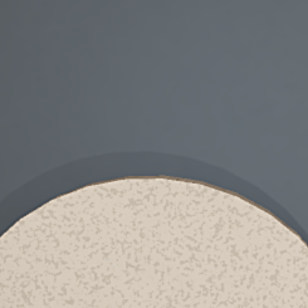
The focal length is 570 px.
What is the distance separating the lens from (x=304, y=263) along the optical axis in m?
0.122

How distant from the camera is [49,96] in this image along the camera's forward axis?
130 millimetres

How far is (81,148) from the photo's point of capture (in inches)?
5.12

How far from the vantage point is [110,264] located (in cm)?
12.8

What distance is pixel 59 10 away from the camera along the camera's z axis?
12.7 cm
